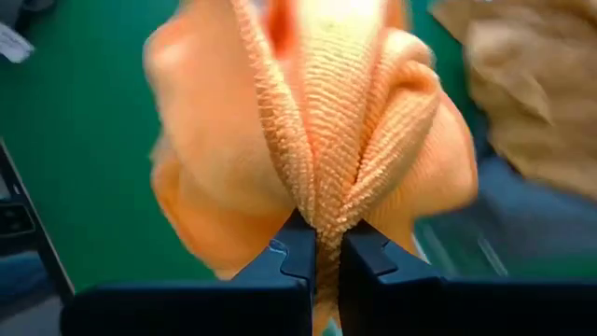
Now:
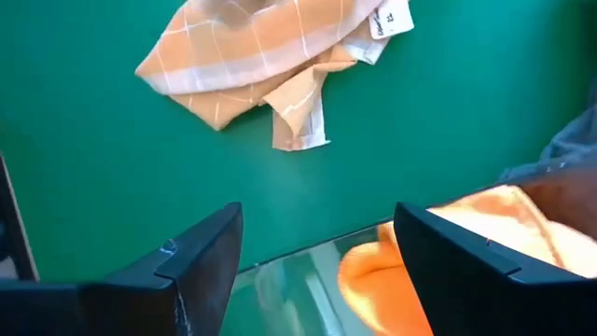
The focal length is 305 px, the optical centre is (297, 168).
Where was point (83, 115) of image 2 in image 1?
[98, 185]
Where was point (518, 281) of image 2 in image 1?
on the gripper
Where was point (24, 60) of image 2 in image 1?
[40, 145]
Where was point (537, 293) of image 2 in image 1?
on the gripper
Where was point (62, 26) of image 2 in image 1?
[69, 115]
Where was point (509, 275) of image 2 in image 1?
on the gripper
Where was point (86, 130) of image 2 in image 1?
[102, 197]
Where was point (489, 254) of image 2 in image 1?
on the gripper
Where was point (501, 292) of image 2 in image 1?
on the gripper
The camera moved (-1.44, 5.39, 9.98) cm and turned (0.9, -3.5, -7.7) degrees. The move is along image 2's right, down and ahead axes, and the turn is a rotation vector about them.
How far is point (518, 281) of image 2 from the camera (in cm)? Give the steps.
In image 1: it moves with the camera, so can't triangulate
Estimated depth ≈ 5.8 cm
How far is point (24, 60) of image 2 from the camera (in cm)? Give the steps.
In image 1: (40, 145)
Lens distortion: small
With the camera's turn undone = (40, 145) rotated by (-0.9, 3.5, 7.7) degrees = (75, 119)
Disparity in y = 119 − 60 = 59 px
Pixels from centre = 119 − 168 = -49 px
Depth = (focal length × move down − pixels from centre × move ahead) / disparity = (305 × 5.39 − (-49) × 9.98) / 59 = (1643.95 − (-489.02)) / 59 = 2132.97 / 59 = 36.2 cm
